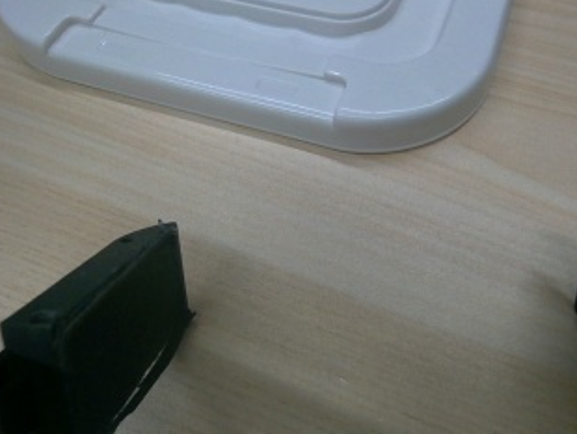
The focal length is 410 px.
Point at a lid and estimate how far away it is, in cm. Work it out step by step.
Pixel: (257, 51)
Edges: (41, 69), (488, 69)
Size in the image = 488 - 41 = 447 px
Real size ≈ 13.9 cm
Depth = focal length * real size / size in the image = 410 * 13.9 / 447 = 12.7 cm
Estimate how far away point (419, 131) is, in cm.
11.3
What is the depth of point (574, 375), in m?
0.090
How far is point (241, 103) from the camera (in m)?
0.115
